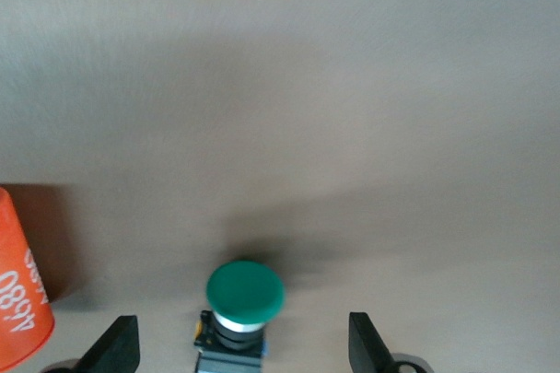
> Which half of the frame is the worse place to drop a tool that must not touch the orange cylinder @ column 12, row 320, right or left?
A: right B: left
B
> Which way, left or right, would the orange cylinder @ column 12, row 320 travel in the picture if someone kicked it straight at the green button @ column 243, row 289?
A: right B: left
A
